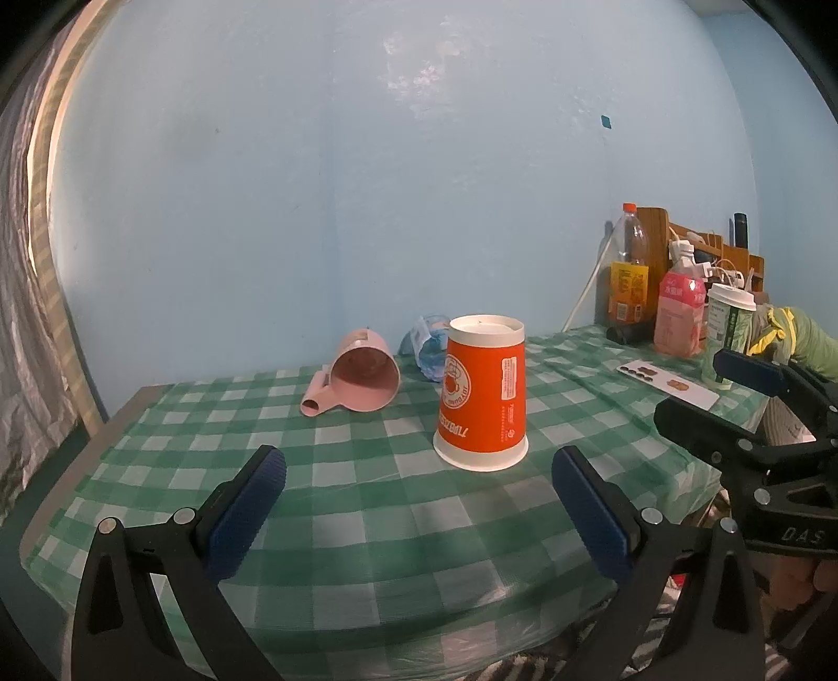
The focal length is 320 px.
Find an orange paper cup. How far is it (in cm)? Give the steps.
Pixel: (483, 393)
Endpoints: (441, 393), (526, 393)
Apparent span = 526 - 441 = 85 px
Actual span ~ 6.7 cm
Distance from the camera = focal length * actual span / apparent span = 320 * 6.7 / 85 = 25.2 cm
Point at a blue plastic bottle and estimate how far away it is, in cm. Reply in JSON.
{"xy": [430, 346], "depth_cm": 39.1}
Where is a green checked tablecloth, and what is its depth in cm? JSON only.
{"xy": [367, 498], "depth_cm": 21.8}
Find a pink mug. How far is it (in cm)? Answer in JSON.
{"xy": [362, 375], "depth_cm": 40.6}
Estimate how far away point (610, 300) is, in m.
0.581
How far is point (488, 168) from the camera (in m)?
0.466
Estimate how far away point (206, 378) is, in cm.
43.4
